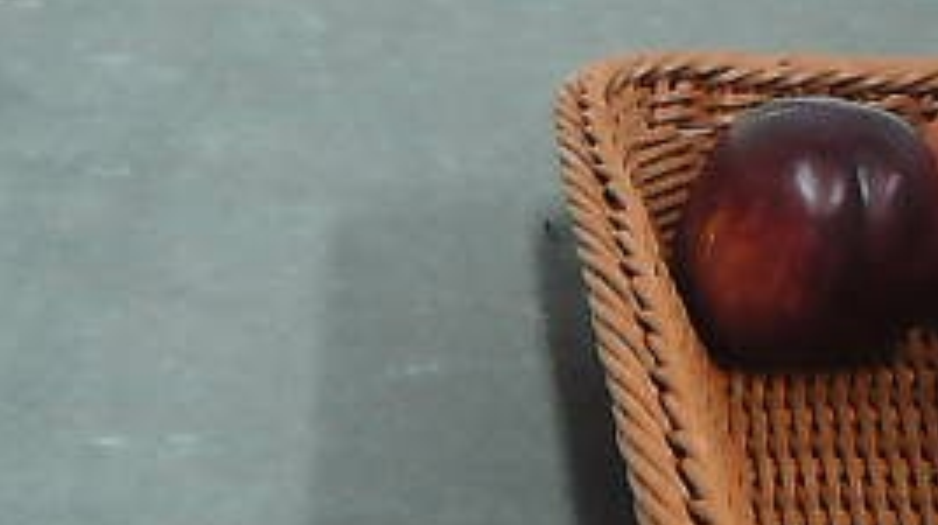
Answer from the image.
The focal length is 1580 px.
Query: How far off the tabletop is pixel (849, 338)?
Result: Its height is 2.5 cm.
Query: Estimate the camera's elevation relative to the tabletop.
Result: It's 20.7 cm up.
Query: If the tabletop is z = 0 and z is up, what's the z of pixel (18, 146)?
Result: Its height is 0.0 cm.
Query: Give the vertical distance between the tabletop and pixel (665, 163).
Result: It's 4.1 cm up.
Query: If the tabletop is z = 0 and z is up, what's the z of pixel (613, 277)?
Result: Its height is 5.9 cm.
